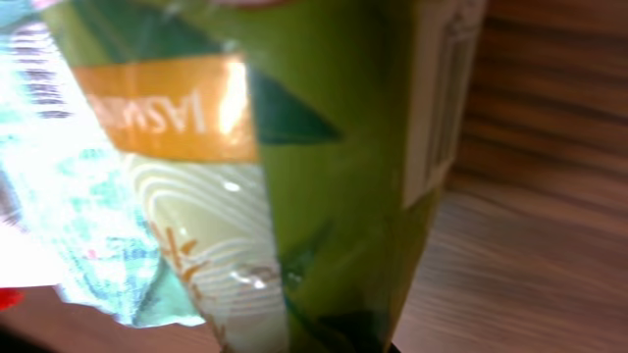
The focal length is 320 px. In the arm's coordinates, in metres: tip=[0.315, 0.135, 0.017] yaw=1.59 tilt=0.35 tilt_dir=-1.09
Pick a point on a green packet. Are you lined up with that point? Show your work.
Green packet: pixel (278, 106)
Where the gripper would land: (334, 231)
Error right in the picture ≈ 0.000 m
Error up in the picture ≈ 0.064 m
Picture right, in the arm's axes = (cos(yaw), sin(yaw)) = (cos(1.59), sin(1.59)) = (-0.019, 1.000)
Picture up, in the arm's axes = (-sin(yaw), cos(yaw)) = (-1.000, -0.019)
Move = error right * picture right + error up * picture up = 0.000 * (-0.019, 1.000) + 0.064 * (-1.000, -0.019) = (-0.064, -0.001) m
New position = tip + move = (0.315, 0.135) + (-0.064, -0.001) = (0.251, 0.134) m
Distance to move = sqrt((-0.064)^2 + (-0.001)^2) = 0.064 m
Lined up (within 0.02 m)? 0.064 >= 0.02, so no
